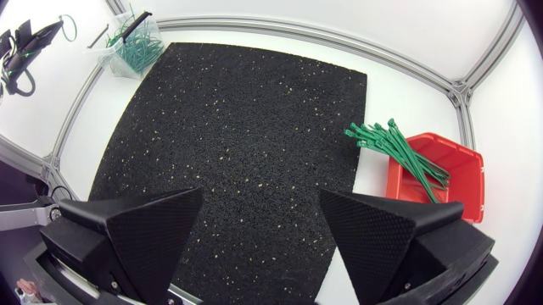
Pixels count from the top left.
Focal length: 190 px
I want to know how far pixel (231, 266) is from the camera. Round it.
Maybe 0.29 m.
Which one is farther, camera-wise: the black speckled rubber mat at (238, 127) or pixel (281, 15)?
My answer is pixel (281, 15).
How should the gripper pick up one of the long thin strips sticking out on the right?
Close the fingers gently on a single strip where it sticks out past the rim, then lift it slowly so the others don't come along.
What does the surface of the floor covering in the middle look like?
It is dark and grainy, with small pale specks scattered over it.
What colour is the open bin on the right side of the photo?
The bin on the right is red.
